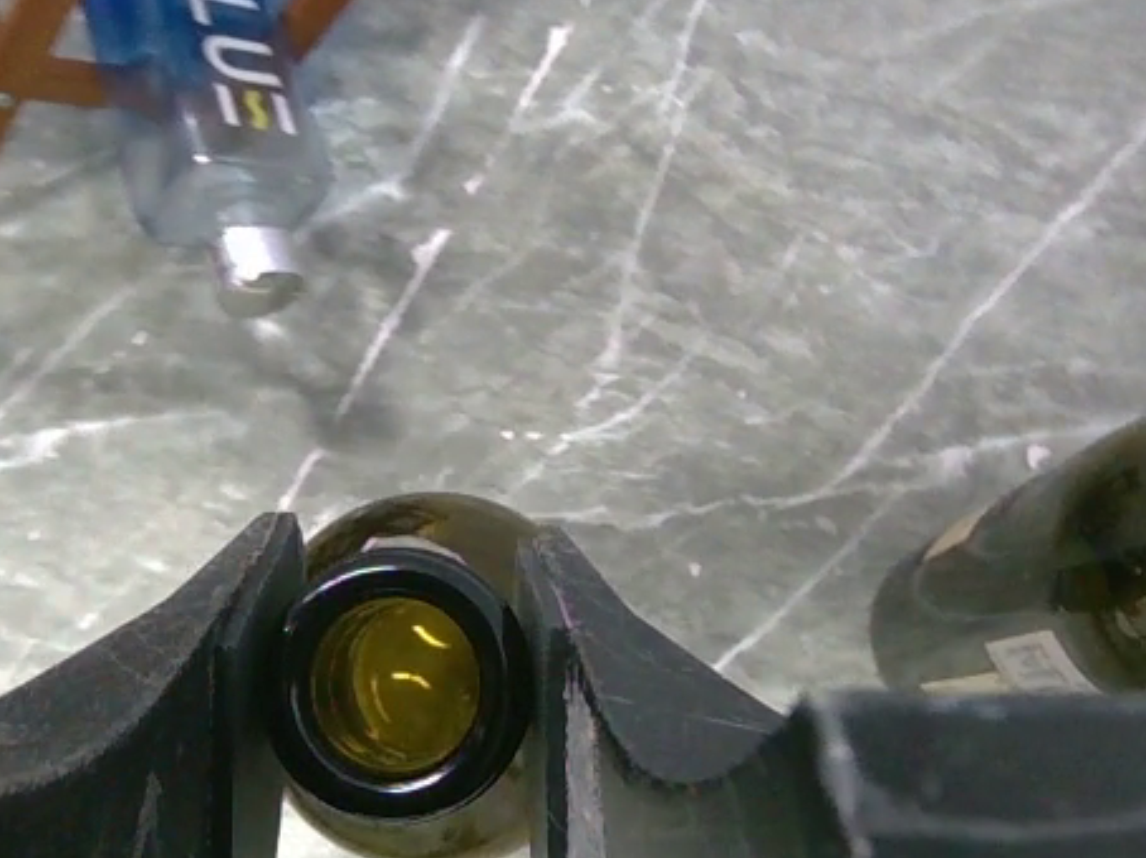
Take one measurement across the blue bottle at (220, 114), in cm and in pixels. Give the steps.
Actual span ≈ 7.1 cm
Edge pixels: (121, 139), (298, 95)
Span in the image = √((298 − 121)² + (139 − 95)²) = 182 px
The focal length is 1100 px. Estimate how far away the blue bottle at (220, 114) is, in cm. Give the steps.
Distance = focal length × actual span / span in the image = 1100 × 7.1 / 182 = 42.9 cm
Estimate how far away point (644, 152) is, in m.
0.489
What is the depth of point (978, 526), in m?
0.313
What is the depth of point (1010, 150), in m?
0.466
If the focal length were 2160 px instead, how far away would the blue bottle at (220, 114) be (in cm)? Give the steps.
Distance = focal length × actual span / span in the image = 2160 × 7.1 / 182 = 84.3 cm
